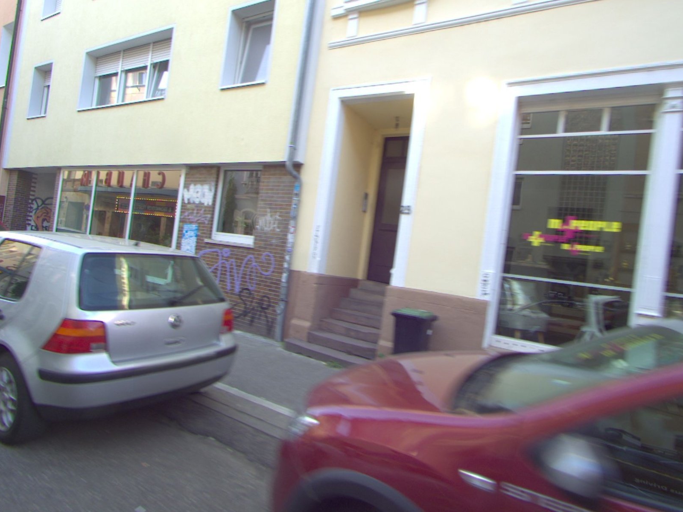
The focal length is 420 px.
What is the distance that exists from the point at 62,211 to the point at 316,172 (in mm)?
8255

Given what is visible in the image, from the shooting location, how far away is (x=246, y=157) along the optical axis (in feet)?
24.1

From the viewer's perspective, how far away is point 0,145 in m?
12.9

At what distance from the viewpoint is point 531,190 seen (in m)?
9.50

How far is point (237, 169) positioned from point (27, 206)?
29.6ft

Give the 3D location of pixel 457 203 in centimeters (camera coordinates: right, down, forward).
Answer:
(152, -65, 546)

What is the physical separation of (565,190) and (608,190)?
0.82 m

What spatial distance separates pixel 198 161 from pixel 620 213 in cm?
849

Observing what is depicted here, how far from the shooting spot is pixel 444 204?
5.55m

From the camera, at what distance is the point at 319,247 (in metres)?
6.59

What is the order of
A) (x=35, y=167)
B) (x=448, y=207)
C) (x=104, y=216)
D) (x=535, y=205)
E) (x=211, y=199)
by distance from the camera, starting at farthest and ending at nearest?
(x=104, y=216), (x=35, y=167), (x=535, y=205), (x=211, y=199), (x=448, y=207)

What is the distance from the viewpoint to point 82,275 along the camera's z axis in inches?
118

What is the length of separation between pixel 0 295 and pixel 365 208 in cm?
538

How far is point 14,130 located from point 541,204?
14564mm

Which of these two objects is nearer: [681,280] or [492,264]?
[492,264]

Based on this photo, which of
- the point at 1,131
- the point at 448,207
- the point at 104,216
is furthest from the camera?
the point at 104,216

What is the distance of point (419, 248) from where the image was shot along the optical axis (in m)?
5.69

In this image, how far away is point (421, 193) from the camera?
5753 millimetres

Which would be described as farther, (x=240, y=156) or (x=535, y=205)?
(x=535, y=205)

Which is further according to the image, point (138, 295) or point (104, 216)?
point (104, 216)

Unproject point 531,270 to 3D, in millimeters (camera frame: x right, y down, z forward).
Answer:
(2964, 212, 6473)

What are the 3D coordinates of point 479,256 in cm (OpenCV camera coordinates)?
(173, 0, 525)

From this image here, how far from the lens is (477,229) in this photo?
5292 mm
